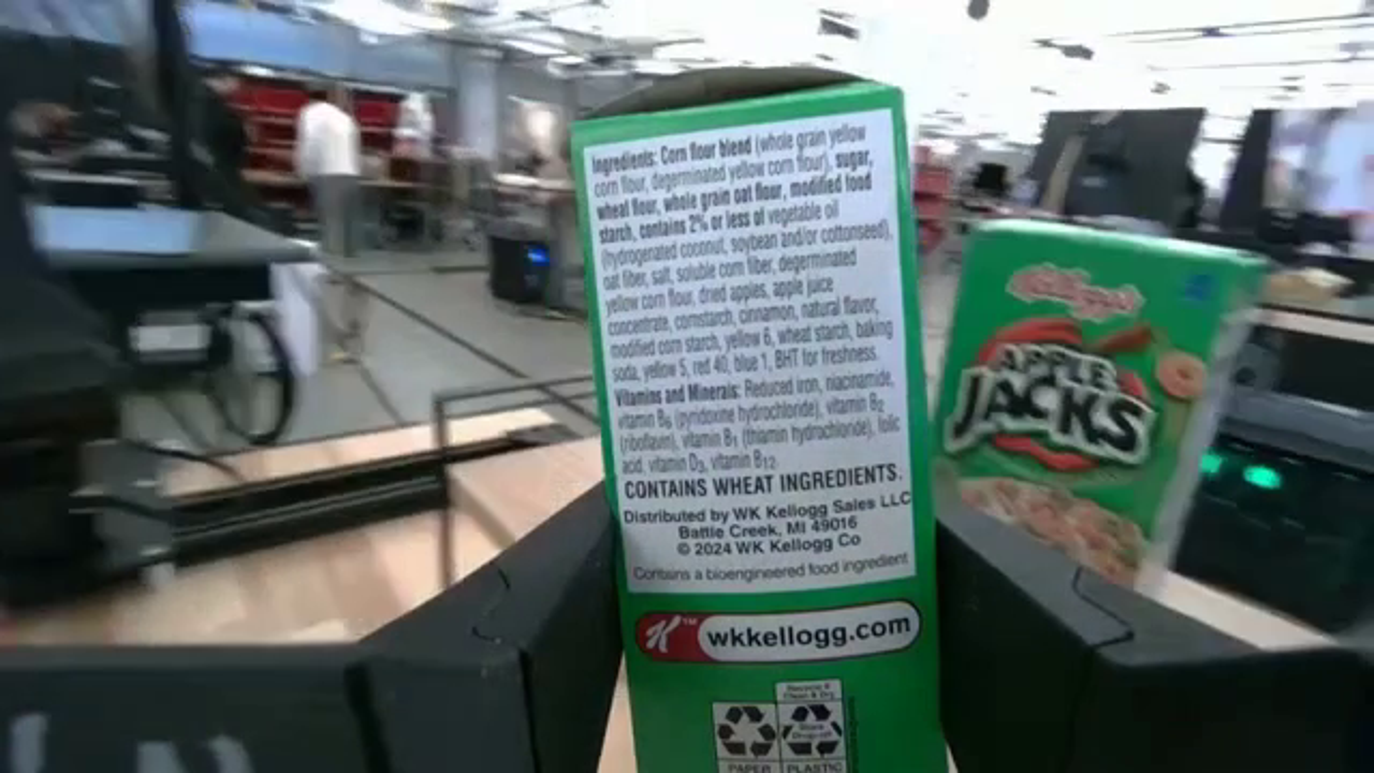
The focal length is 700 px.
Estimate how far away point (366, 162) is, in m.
4.785
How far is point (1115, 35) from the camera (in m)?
3.935
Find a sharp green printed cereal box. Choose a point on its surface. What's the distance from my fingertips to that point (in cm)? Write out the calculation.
Where the fingertips would meet: at (762, 509), depth ~ 10.9 cm
Sharp green printed cereal box: at (773, 432), depth ~ 8.5 cm
Forward = object depth - fingertip depth = 8.5 - 10.9 = -2.4 cm
Right of the fingertips ~ -0.1 cm
Down from the fingertips ~ -1.3 cm
Straight-line distance = sqrt(forward**2 + right**2 + down**2) = sqrt((-2.4)**2 + (-0.1)**2 + (-1.3)**2) = 2.7 cm
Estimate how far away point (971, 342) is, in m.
0.227
